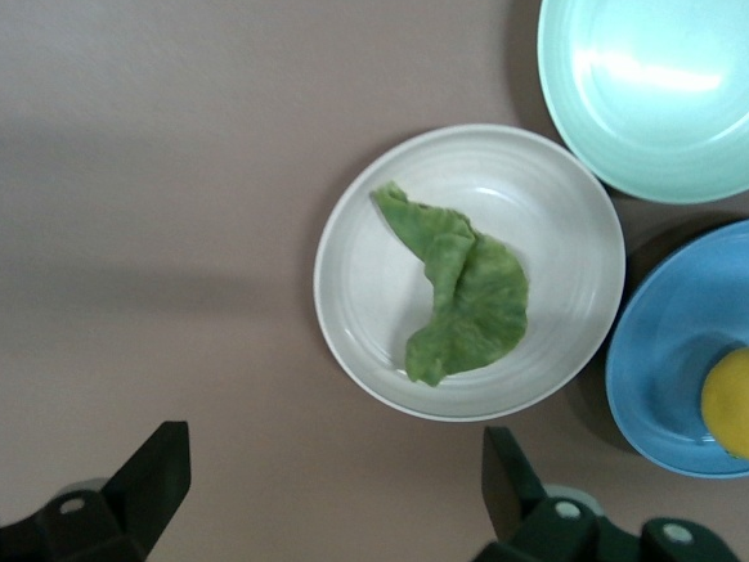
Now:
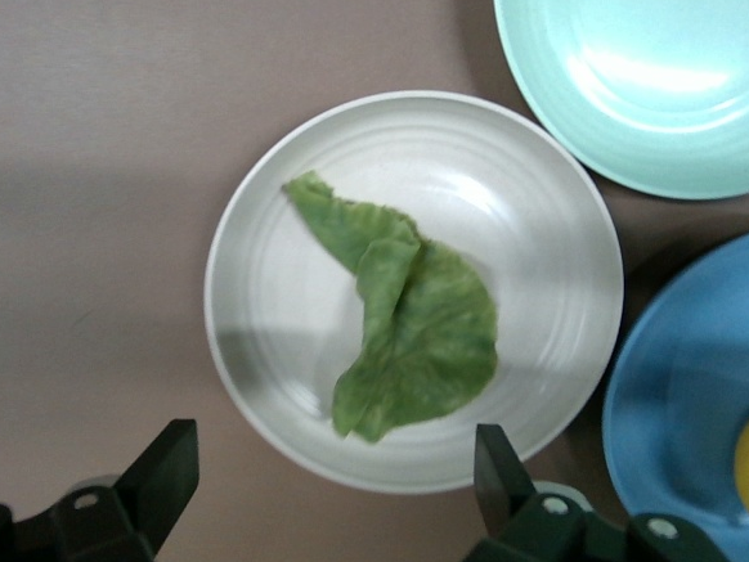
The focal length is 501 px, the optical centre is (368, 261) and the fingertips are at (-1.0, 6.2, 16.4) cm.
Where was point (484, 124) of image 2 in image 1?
[525, 147]
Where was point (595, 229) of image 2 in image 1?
[605, 225]
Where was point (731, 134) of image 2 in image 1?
[710, 152]
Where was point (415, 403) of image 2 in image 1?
[465, 355]
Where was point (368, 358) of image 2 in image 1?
[436, 324]
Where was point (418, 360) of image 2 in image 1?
[469, 324]
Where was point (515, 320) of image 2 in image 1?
[542, 292]
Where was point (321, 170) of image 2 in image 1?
[399, 180]
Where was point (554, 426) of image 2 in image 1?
[569, 372]
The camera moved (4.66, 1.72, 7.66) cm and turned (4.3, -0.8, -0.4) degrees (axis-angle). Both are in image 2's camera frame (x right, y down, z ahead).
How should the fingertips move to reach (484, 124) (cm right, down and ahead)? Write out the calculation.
In image 1: (525, 147)
Lens distortion: small
With the camera's turn undone = (525, 147) rotated by (-4.3, 0.8, 0.4) degrees = (531, 187)
Parallax in y = 187 - 124 = 63 px
Pixels from centre = 187 - 261 = -74 px
Depth = (focal length * move down - pixels from centre * move ahead) / parallax = (501 * 1.72 - (-74) * 7.66) / 63 = (861.72 - (-566.84)) / 63 = 1428.56 / 63 = 22.7 cm
Right of the camera = (x - centre x) * depth / focal length = (484 - 368) * 22.7 / 501 = 5.3 cm
Down from the camera = (y - centre y) * depth / focal length = (124 - 261) * 22.7 / 501 = -6.2 cm
From the fingertips = (right, down, depth) - fingertips = (5.3, -6.2, 22.7) - (-1.0, 6.2, 16.4) = (6.3, -12.4, 6.3) cm
Would the fingertips close on that exact spot? no
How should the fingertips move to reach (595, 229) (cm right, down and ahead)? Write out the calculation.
In image 1: (605, 225)
Lens distortion: small
With the camera's turn undone = (605, 225) rotated by (-4.3, 0.8, 0.4) degrees = (613, 264)
Parallax in y = 264 - 229 = 35 px
Pixels from centre = 264 - 261 = 3 px
Depth = (focal length * move down - pixels from centre * move ahead) / parallax = (501 * 1.72 - 3 * 7.66) / 35 = (861.72 - 22.98) / 35 = 838.74 / 35 = 24.0 cm
Right of the camera = (x - centre x) * depth / focal length = (595 - 368) * 24.0 / 501 = 10.9 cm
Down from the camera = (y - centre y) * depth / focal length = (229 - 261) * 24.0 / 501 = -1.5 cm
From the fingertips = (right, down, depth) - fingertips = (10.9, -1.5, 24.0) - (-1.0, 6.2, 16.4) = (11.9, -7.7, 7.6) cm
Would the fingertips close on that exact spot? no
